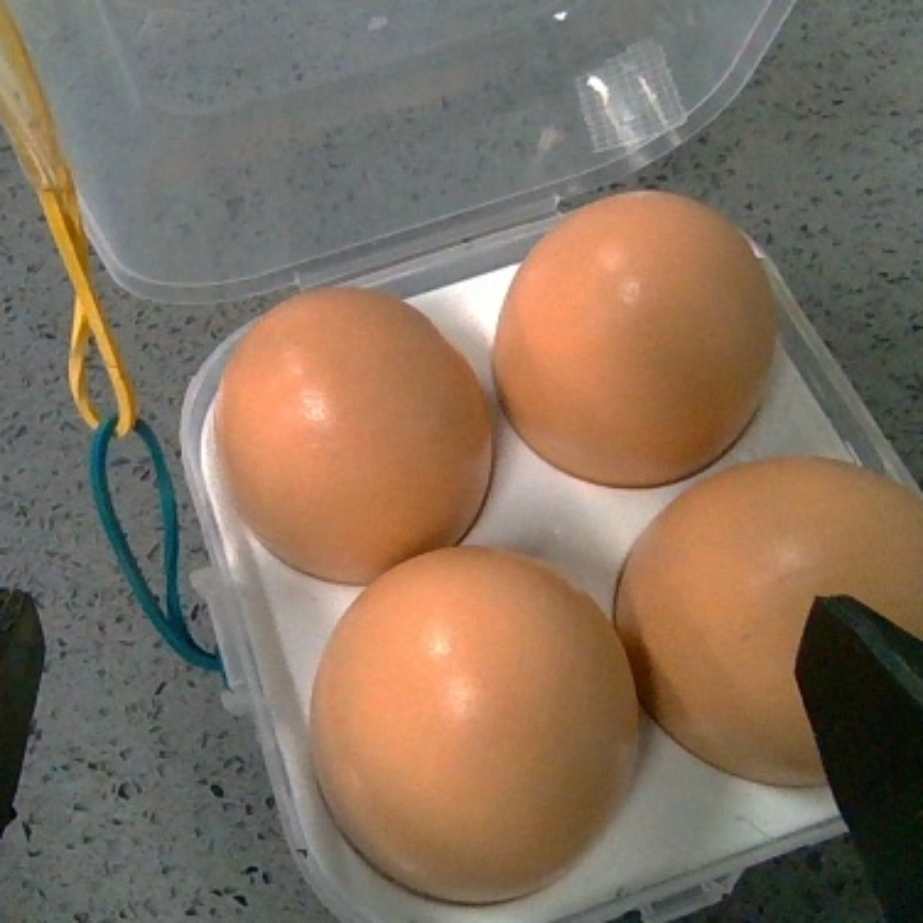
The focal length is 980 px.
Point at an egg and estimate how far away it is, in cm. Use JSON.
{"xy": [475, 725], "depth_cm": 11.2}
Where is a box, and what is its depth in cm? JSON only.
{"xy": [558, 514], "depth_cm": 14.8}
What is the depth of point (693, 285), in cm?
13.3
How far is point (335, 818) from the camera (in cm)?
12.6
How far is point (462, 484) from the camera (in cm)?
14.1
